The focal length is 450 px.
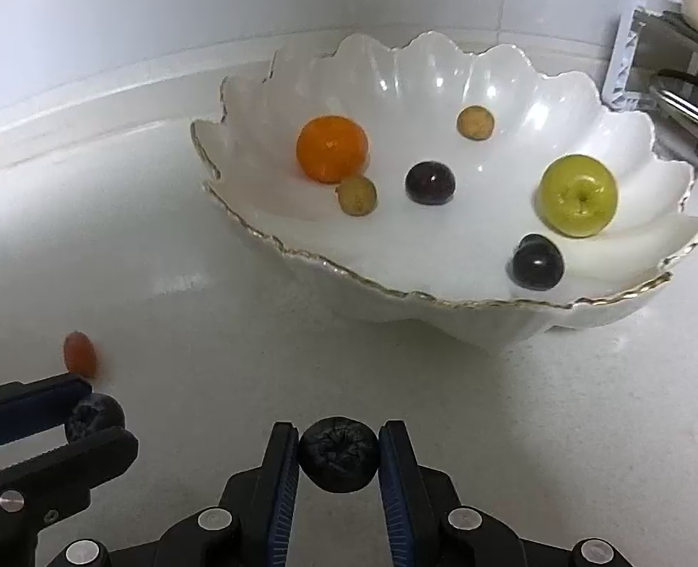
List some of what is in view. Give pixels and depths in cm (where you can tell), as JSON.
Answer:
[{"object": "bowl", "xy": [605, 295]}, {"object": "grape", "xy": [79, 353], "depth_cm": 18.6}, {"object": "counter", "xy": [691, 433], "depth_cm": 16.3}, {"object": "apple", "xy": [578, 196], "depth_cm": 21.8}]

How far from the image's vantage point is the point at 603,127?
0.864 feet

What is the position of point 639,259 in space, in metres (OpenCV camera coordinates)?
(0.147, -0.015, 0.192)

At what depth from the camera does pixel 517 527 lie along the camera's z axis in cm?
14.4

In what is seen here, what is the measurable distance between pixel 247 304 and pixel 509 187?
18.1cm

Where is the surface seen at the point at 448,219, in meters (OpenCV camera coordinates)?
(0.058, -0.038, 0.255)

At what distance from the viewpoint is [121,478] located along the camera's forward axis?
0.157 m

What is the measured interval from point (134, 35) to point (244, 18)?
99 millimetres

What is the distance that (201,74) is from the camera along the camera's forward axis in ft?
1.152

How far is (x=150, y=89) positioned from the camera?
34.8 cm

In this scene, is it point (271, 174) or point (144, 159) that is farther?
point (144, 159)

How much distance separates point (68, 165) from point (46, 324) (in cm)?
19.4

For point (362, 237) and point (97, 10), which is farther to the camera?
point (97, 10)

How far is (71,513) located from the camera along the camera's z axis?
0.306 ft

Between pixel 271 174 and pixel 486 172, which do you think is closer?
pixel 271 174

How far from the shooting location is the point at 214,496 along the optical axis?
0.155m

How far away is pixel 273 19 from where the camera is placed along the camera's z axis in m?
0.341

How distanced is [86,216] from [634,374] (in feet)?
1.174
